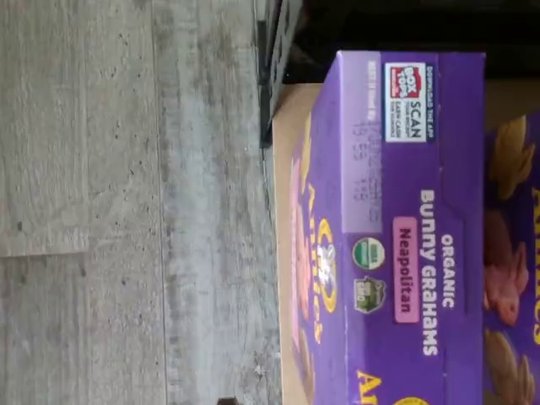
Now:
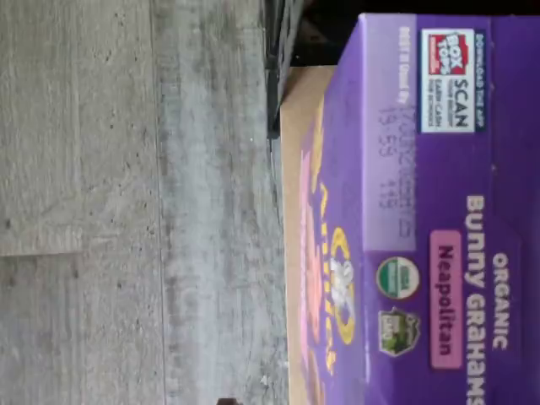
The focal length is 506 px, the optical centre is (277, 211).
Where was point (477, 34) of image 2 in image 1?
[427, 66]
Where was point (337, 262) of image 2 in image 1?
[322, 248]
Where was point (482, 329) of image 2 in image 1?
[433, 292]
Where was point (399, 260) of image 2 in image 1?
[369, 240]
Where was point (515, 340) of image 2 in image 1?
[460, 300]
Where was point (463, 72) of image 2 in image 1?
[417, 96]
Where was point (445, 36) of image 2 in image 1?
[403, 68]
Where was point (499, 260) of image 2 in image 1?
[447, 239]
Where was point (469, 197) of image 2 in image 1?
[423, 191]
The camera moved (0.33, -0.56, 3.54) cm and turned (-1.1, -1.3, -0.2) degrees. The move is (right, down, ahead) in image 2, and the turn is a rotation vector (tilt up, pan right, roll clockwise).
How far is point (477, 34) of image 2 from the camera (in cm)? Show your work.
Same point in image 1: (427, 66)
Lens distortion: small
Without the rotation = (427, 66) rotated by (1.1, 1.3, 0.2) degrees = (441, 55)
Disparity in x = 441 − 477 = -36 px
Pixels from centre = 441 − 277 = 164 px
Depth = (focal length × move right − pixels from centre × move ahead) ÷ disparity = (506 × 0.33 − 164 × 3.54) ÷ (-36) = (166.98 − 580.56) ÷ (-36) = -413.58 ÷ (-36) = 11.5 cm
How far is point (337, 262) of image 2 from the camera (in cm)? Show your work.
Same point in image 1: (322, 248)
Lens distortion: small
Without the rotation = (322, 248) rotated by (1.1, 1.3, 0.2) degrees = (333, 238)
Disparity in y = 238 − 262 = -24 px
Pixels from centre = 238 − 211 = 27 px
Depth = (focal length × move down − pixels from centre × move ahead) ÷ disparity = (506 × (-0.56) − 27 × 3.54) ÷ (-24) = (-283.36 − 95.58) ÷ (-24) = -378.94 ÷ (-24) = 15.8 cm
